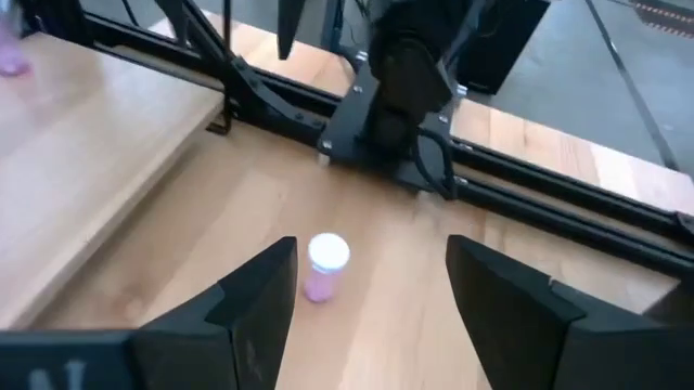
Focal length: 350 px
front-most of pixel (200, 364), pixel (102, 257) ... pixel (200, 364)
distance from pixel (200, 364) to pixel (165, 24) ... 54 cm
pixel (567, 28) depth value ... 324 cm
